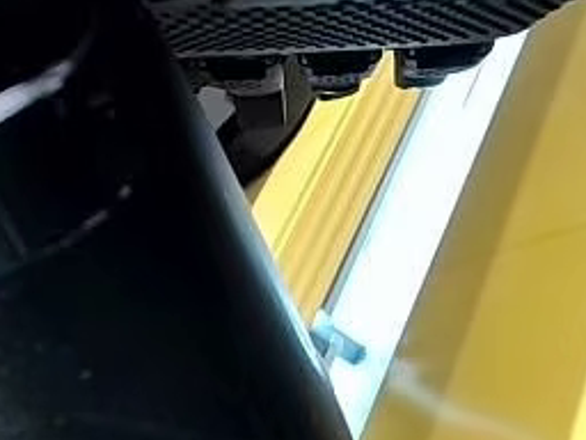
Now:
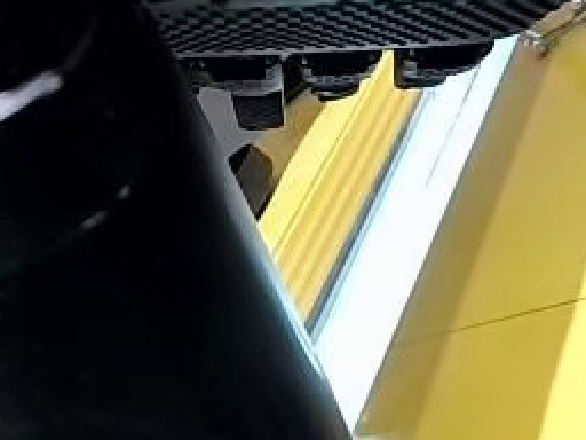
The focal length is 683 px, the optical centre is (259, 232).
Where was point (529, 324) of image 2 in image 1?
[584, 237]
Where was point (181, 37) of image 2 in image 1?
on the gripper
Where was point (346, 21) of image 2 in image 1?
on the gripper
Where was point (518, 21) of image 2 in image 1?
on the gripper
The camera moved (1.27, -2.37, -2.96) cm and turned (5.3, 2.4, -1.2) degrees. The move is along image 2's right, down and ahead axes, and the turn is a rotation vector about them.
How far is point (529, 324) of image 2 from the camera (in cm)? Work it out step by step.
Match in image 1: (584, 237)
Lens distortion: small
Corrected for the turn = (584, 237) rotated by (-5.3, -2.4, 1.2) degrees = (550, 306)
Parallax in x = 550 − 529 = 21 px
Pixels from centre = 550 − 259 = 291 px
Depth = (focal length × move right − pixels from centre × move ahead) ÷ parallax = (683 × 1.27 − 291 × (-2.96)) ÷ 21 = (867.41 − (-861.36)) ÷ 21 = 1728.77 ÷ 21 = 82.3 cm
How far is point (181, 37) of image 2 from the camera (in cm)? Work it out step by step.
Match in image 1: it moves with the camera, so can't triangulate
Depth ≈ 7.7 cm
